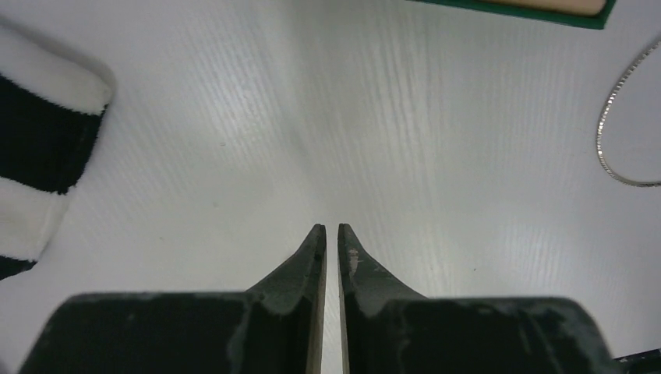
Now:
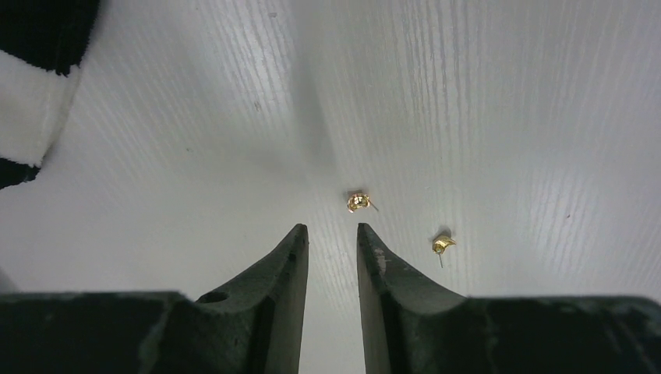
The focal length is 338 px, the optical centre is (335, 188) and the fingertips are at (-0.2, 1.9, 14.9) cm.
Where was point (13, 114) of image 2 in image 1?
[20, 224]
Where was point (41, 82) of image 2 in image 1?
[45, 199]
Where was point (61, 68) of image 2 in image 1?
[62, 190]
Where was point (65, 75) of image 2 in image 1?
[64, 193]
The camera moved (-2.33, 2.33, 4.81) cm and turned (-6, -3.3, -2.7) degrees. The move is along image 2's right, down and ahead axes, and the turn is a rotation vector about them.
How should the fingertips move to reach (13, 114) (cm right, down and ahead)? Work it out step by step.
Match in image 1: (20, 224)
Lens distortion: small
Corrected for the turn = (20, 224) rotated by (6, 3.3, 2.7) degrees = (55, 174)
Disparity in y = 174 − 114 = 60 px
Pixels from centre = 174 − 188 = -14 px
Depth = (focal length × move down − pixels from centre × move ahead) / disparity = (338 × 2.33 − (-14) × 4.81) / 60 = (787.54 − (-67.34)) / 60 = 854.88 / 60 = 14.2 cm
Right of the camera ≈ -13.7 cm
Down from the camera ≈ -3.1 cm
Offset = (right, down, depth) − fingertips = (-13.7, -3.1, 14.2) − (-0.2, 1.9, 14.9) = (-13.5, -5.0, -0.7) cm
Is that point where the fingertips would close? no
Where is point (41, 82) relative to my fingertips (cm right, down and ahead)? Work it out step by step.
Match in image 1: (45, 199)
Lens distortion: small
Corrected for the turn = (45, 199) rotated by (6, 3.3, 2.7) degrees = (77, 151)
Disparity in y = 151 − 82 = 69 px
Pixels from centre = 151 − 188 = -37 px
Depth = (focal length × move down − pixels from centre × move ahead) / disparity = (338 × 2.33 − (-37) × 4.81) / 69 = (787.54 − (-177.97)) / 69 = 965.51 / 69 = 14.0 cm
Right of the camera = (x − centre x) × depth / focal length = (41 − 335) × 14.0 / 338 = -12.2 cm
Down from the camera = (y − centre y) × depth / focal length = (82 − 188) × 14.0 / 338 = -4.4 cm
Offset = (right, down, depth) − fingertips = (-12.2, -4.4, 14.0) − (-0.2, 1.9, 14.9) = (-12.0, -6.3, -0.9) cm
Is that point where the fingertips would close? no
